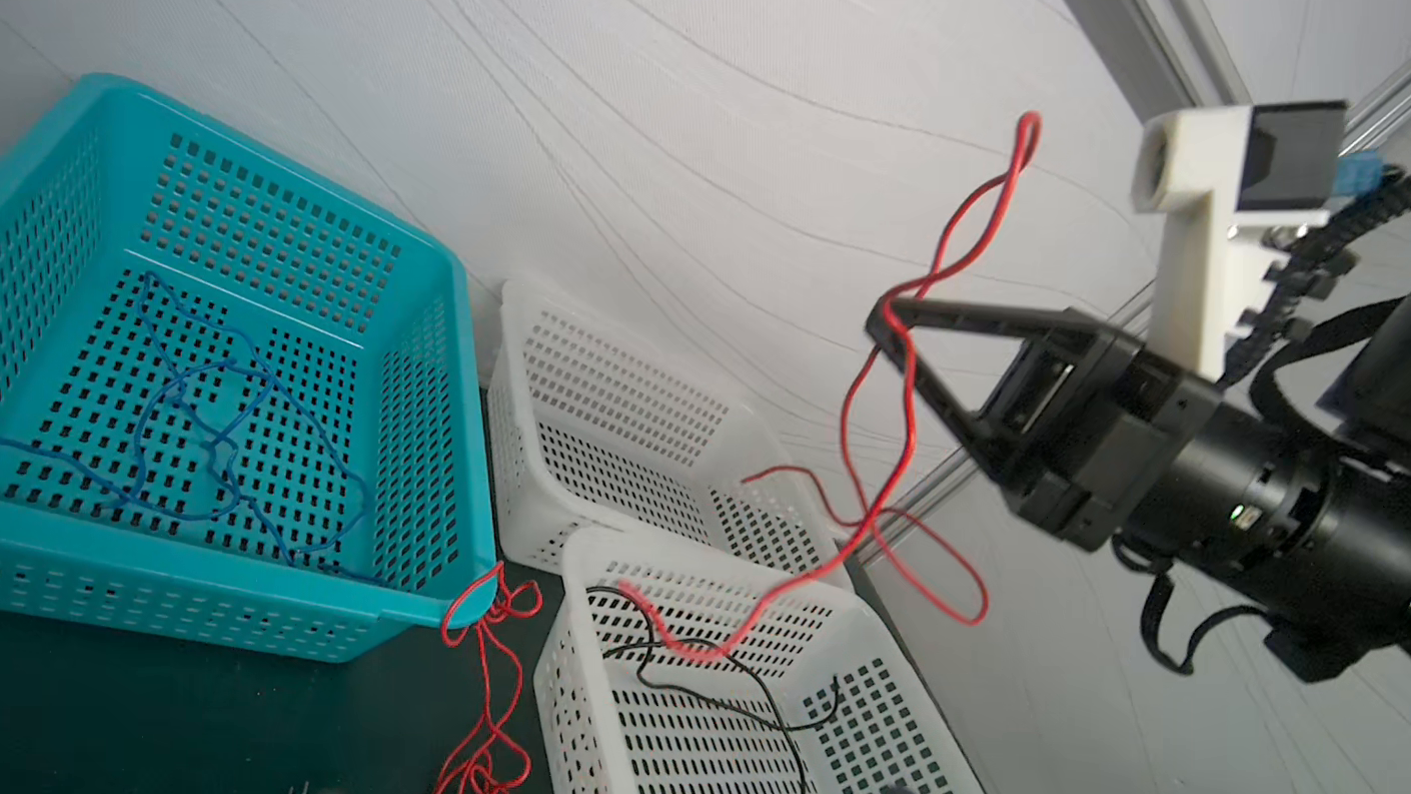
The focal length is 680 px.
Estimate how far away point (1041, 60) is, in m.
0.57
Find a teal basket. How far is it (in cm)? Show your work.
Pixel: (141, 405)
Endpoints: (23, 611), (365, 202)
Apparent span = sqrt((365 - 23)^2 + (611 - 202)^2) = 533 px
True span ≈ 34.1 cm
Depth = focal length * true span / apparent span = 680 * 34.1 / 533 = 43.5 cm
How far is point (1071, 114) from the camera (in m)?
0.61
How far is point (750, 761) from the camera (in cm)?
52.4
